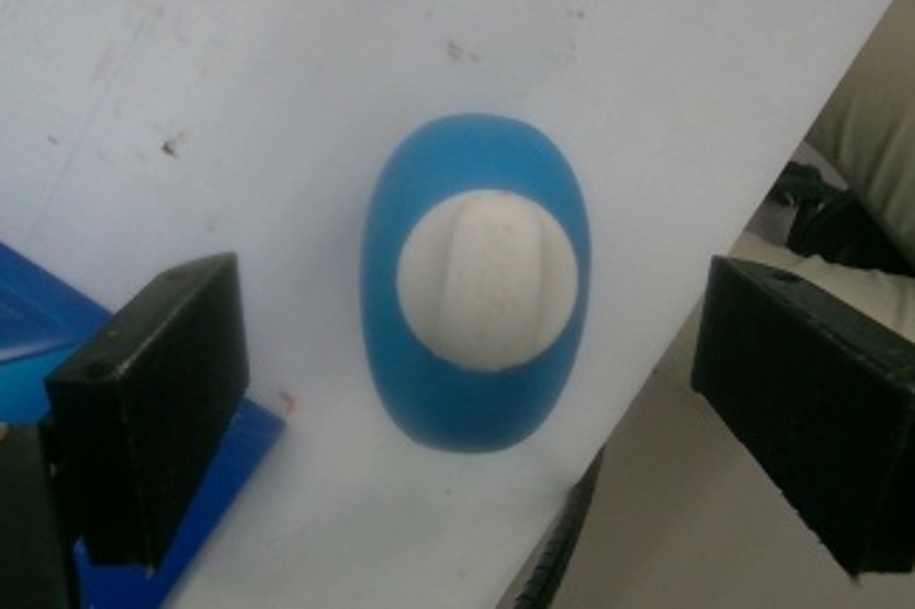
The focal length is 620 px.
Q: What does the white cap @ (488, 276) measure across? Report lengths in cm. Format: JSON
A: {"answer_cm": 3}
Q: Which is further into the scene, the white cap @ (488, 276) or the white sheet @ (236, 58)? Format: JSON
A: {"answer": "white sheet"}
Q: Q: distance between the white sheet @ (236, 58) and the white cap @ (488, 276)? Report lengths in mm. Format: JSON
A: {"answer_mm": 236}
